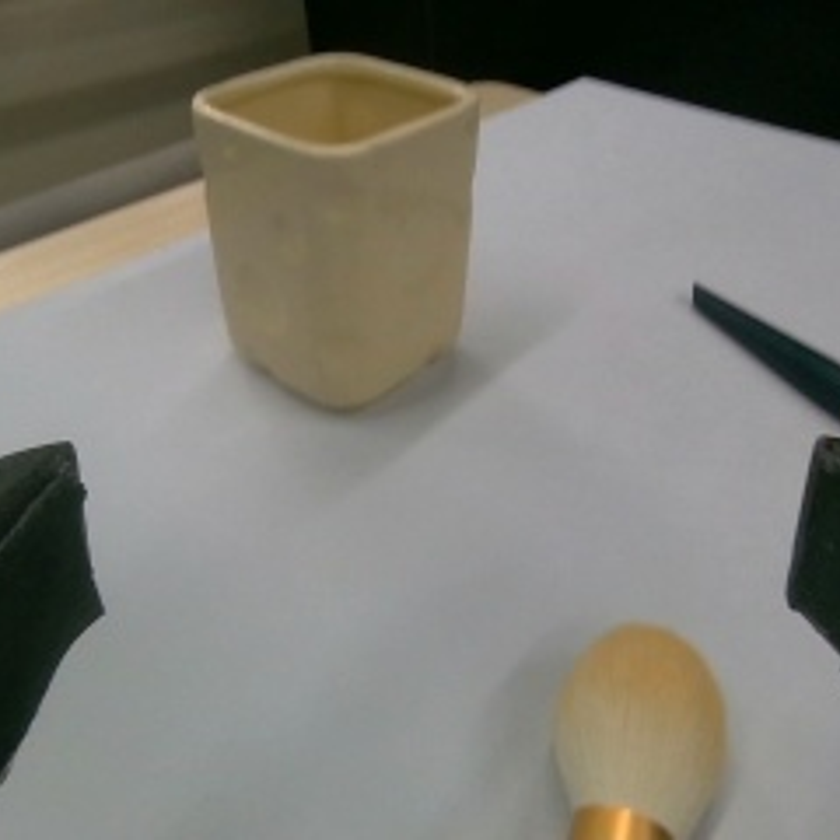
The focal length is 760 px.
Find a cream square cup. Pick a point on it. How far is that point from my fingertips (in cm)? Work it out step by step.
Where the fingertips would meet: at (430, 471), depth: about 11.4 cm
Cream square cup: at (288, 166), depth: about 23.5 cm
Forward = object depth - fingertip depth = 23.5 - 11.4 = 12.1 cm
Right of the fingertips: about -3.3 cm
Down from the fingertips: about -8.6 cm
Straight-line distance = sqrt(forward^2 + right^2 + down^2) = sqrt(12.1^2 + (-3.3)^2 + (-8.6)^2) = 15.2 cm
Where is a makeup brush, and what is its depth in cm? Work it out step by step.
Pixel: (638, 719)
Opposite edges: (558, 731), (722, 731)
Size in the image = 722 - 558 = 164 px
Real size: about 3.6 cm
Distance from the camera = focal length * real size / size in the image = 760 * 3.6 / 164 = 16.7 cm
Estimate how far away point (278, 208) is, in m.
0.248
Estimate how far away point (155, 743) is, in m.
0.201
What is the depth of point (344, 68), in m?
0.295
